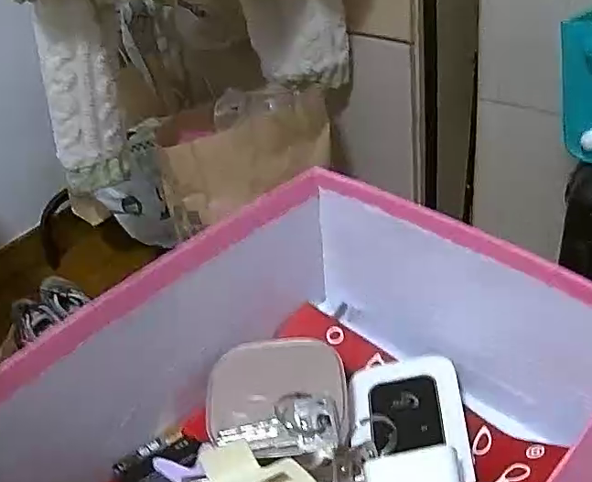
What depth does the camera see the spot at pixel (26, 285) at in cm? ~167.5 cm
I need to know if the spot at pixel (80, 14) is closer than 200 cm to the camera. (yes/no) Yes
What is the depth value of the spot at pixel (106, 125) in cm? ~107.7 cm
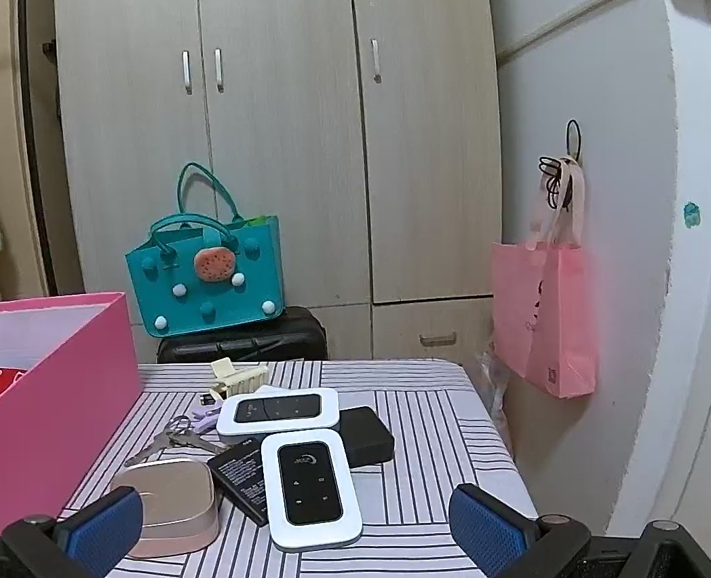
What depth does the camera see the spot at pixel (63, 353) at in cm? ~33.9 cm
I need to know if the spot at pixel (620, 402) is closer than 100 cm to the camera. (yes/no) Yes
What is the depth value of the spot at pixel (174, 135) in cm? ~110.6 cm
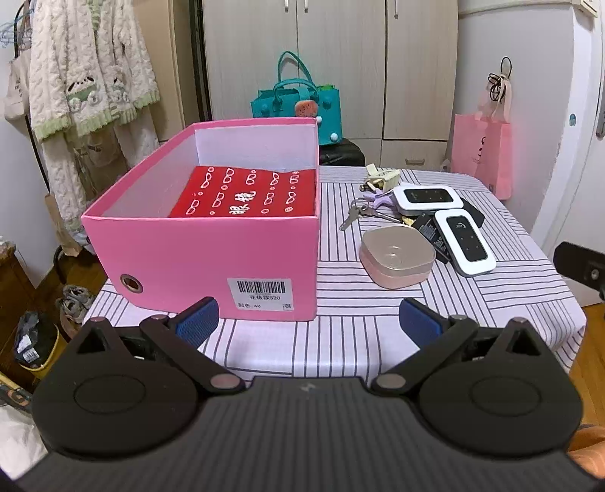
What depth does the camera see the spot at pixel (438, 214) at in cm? ~34.2 cm
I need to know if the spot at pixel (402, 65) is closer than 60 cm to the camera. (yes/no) No
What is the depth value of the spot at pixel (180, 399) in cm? ~4.9 cm
